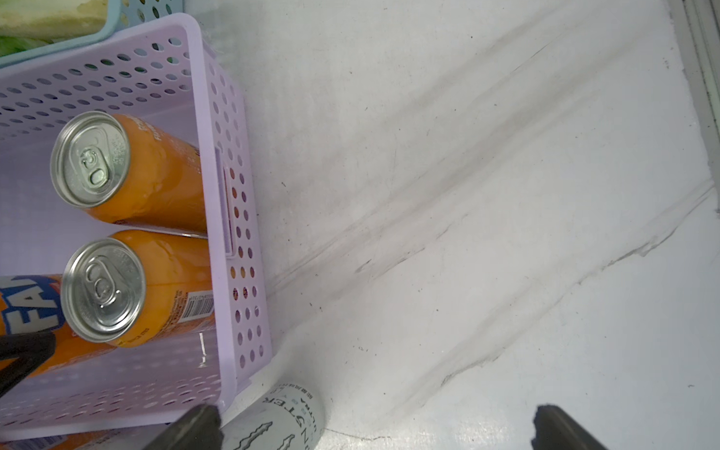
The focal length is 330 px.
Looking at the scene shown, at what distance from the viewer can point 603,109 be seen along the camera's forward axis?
0.828 feet

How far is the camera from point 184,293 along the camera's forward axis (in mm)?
204

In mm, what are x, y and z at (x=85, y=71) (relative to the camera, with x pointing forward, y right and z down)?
(273, -215, -113)

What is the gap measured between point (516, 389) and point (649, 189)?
0.578ft

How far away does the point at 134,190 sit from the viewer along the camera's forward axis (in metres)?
0.20

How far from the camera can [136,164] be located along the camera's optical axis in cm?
20.0

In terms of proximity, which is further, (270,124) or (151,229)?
(270,124)

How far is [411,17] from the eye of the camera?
0.29 m

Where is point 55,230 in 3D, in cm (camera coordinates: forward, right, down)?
(33.9, -30.0, 0.5)

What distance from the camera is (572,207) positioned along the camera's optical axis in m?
0.25

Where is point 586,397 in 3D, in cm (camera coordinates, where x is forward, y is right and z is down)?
(23.1, 17.1, 12.1)

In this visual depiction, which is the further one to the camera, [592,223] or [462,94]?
[462,94]

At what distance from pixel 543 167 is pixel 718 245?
13.4 cm

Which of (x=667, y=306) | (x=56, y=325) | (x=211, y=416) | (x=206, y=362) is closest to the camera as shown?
(x=211, y=416)

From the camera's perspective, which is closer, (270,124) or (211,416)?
(211,416)

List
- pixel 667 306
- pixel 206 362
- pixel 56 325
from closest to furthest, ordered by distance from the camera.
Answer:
1. pixel 56 325
2. pixel 667 306
3. pixel 206 362

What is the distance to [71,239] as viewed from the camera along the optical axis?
0.33m

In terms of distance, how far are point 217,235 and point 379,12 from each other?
0.23 meters

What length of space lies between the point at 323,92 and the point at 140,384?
0.963ft

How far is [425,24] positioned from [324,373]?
0.965 feet

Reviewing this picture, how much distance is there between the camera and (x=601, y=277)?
9.40 inches

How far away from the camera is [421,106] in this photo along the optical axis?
0.28 metres
